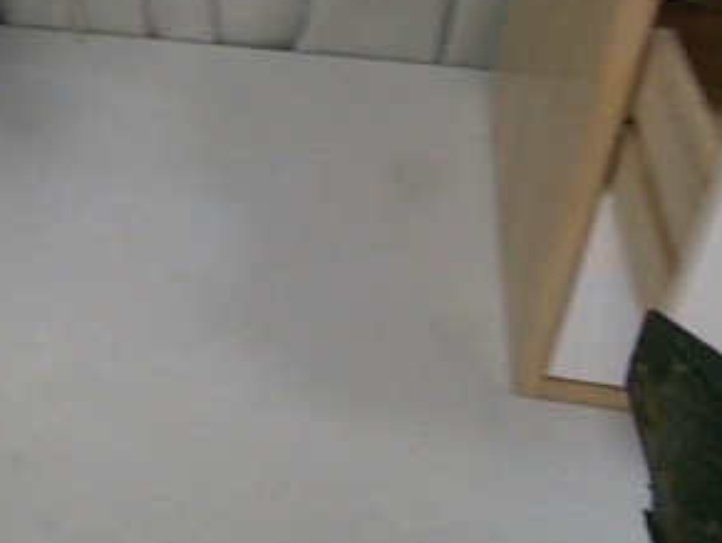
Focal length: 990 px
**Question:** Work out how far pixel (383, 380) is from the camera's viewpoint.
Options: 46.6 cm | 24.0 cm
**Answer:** 46.6 cm

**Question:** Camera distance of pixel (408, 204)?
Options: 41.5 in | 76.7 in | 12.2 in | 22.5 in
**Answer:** 22.5 in

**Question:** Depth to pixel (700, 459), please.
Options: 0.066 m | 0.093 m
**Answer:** 0.093 m

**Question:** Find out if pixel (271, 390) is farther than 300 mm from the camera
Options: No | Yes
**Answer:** Yes

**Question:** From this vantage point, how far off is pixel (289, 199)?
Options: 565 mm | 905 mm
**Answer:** 565 mm

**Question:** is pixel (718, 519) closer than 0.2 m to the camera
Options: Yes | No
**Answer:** Yes

